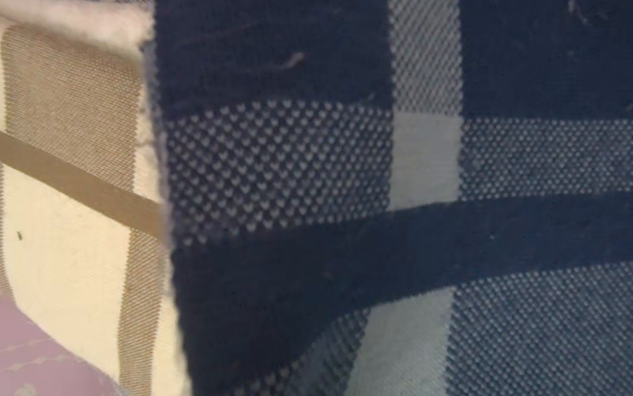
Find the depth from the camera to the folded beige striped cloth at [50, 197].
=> 23.9 cm
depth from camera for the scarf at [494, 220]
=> 11.3 cm
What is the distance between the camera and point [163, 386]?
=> 25.6 cm
